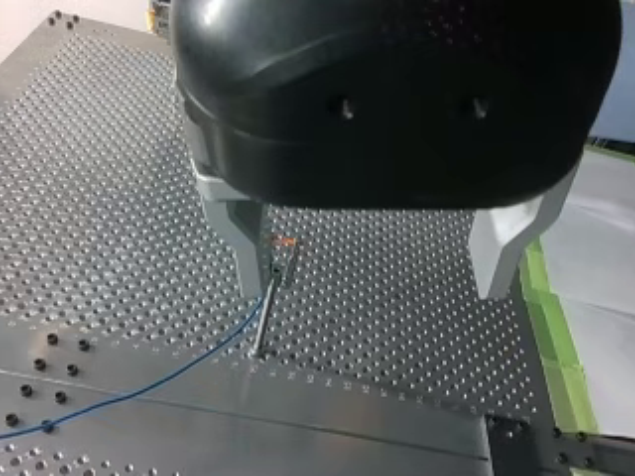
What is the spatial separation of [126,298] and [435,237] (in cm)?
42.3

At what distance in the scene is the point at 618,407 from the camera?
68.5 cm

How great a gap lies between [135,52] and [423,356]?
0.709 m

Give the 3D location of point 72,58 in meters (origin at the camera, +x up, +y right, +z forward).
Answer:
(0.283, -0.387, 0.973)

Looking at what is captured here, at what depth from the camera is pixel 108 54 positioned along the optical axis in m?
1.007

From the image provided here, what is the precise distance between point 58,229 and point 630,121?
104.9 cm

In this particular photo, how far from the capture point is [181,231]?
742mm

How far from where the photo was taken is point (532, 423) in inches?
25.21

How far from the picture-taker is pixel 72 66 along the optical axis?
957 mm

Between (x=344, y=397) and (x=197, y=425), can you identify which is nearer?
(x=197, y=425)

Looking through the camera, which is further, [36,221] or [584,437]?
[36,221]

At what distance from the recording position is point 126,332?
0.619 metres

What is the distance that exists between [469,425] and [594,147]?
0.751 metres

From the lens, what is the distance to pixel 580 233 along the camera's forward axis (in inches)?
36.64

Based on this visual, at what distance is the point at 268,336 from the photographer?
653 millimetres

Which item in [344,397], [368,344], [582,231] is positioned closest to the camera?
[344,397]

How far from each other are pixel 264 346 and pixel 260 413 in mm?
82

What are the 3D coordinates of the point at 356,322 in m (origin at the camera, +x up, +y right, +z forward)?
(-0.098, 0.045, 0.694)

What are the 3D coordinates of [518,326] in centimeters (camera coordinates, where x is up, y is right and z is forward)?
(-11.0, 25.2, 74.7)

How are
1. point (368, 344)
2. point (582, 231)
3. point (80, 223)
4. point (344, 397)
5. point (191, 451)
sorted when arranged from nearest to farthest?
point (191, 451) < point (344, 397) < point (368, 344) < point (80, 223) < point (582, 231)

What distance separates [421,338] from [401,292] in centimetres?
7.1

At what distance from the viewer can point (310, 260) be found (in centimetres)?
75.3

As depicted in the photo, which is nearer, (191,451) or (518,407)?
(191,451)
